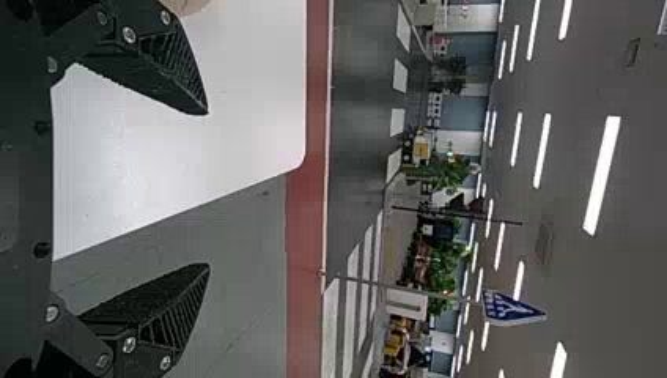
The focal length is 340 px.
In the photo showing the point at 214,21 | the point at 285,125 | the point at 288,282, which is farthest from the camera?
the point at 288,282

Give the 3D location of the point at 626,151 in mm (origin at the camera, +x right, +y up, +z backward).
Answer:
(2696, 331, -3164)

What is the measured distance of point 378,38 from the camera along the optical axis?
4940 millimetres

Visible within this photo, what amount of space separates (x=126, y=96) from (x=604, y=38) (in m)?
5.122

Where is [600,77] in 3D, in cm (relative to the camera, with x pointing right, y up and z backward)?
(302.9, 126.8, -391.8)

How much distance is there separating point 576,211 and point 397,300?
4280 mm

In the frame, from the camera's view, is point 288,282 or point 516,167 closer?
point 288,282

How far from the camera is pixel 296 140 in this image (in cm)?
65.7

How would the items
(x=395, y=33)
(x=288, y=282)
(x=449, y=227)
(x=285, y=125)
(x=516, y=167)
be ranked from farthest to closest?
1. (x=449, y=227)
2. (x=516, y=167)
3. (x=395, y=33)
4. (x=288, y=282)
5. (x=285, y=125)

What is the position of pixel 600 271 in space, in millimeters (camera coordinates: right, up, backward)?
(2653, -854, -3431)

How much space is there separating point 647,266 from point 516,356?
4095 mm

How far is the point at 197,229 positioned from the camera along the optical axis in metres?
1.701

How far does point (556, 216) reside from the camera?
4.877 meters

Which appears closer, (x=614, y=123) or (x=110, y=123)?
(x=110, y=123)

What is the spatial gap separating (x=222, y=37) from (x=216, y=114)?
97mm

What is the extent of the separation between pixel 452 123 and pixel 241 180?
48.918 feet

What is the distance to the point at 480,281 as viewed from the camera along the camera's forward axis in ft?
34.817

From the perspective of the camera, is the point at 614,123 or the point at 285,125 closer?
the point at 285,125

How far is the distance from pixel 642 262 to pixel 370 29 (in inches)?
149.82

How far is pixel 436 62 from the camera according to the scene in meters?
13.919

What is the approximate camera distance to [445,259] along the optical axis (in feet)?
42.476

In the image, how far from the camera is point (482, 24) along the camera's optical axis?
13166 mm

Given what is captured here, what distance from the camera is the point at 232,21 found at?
440mm
